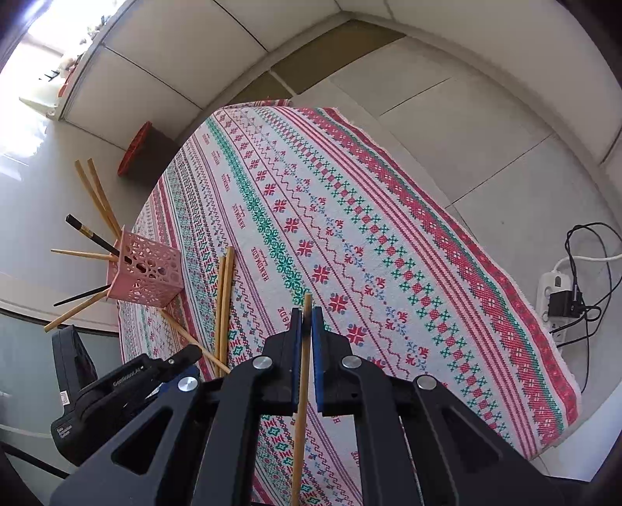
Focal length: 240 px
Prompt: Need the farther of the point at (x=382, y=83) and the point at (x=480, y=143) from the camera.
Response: The point at (x=382, y=83).

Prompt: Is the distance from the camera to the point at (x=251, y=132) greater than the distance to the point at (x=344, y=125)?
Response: Yep.

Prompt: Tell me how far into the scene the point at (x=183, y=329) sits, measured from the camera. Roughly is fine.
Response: Around 282 millimeters.

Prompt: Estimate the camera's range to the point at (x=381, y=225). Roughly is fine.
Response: Around 181 millimeters.

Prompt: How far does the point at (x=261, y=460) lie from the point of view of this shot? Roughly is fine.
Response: Around 181 millimeters.

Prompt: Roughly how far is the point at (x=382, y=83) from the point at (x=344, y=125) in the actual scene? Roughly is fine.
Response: Around 485 millimeters.

